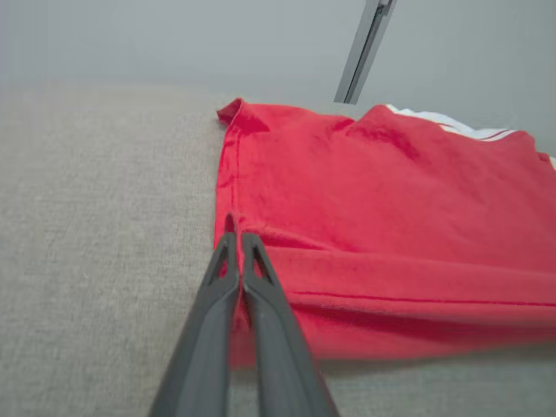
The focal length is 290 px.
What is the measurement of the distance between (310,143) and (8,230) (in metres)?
0.231

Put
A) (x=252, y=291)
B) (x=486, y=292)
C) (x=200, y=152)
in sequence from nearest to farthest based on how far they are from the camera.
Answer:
1. (x=252, y=291)
2. (x=486, y=292)
3. (x=200, y=152)

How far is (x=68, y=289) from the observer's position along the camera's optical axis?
0.460ft

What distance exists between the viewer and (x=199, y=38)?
22.54 inches

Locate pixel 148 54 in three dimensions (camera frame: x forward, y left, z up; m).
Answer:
(0.571, 0.274, 0.327)

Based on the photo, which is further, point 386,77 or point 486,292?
point 386,77

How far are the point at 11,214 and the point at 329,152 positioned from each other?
243mm

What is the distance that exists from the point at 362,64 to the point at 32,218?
713 mm

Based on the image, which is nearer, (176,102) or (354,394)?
(354,394)

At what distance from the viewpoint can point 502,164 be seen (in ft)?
1.028

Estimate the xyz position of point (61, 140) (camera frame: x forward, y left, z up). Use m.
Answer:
(0.230, 0.191, 0.060)

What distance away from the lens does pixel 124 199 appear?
190 millimetres

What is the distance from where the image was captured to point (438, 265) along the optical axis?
0.177 m

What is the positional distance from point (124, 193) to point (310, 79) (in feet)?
1.964

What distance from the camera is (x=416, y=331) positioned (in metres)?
0.155

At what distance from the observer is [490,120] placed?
2.731 feet

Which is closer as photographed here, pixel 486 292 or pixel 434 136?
pixel 486 292

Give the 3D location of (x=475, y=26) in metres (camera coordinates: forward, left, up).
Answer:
(0.655, -0.438, 0.404)

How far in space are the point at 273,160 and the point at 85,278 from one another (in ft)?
0.510

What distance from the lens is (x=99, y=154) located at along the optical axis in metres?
0.223

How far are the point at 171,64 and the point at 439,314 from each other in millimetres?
655

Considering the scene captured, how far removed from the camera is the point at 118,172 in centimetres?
20.9

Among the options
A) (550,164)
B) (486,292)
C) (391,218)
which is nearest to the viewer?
(486,292)
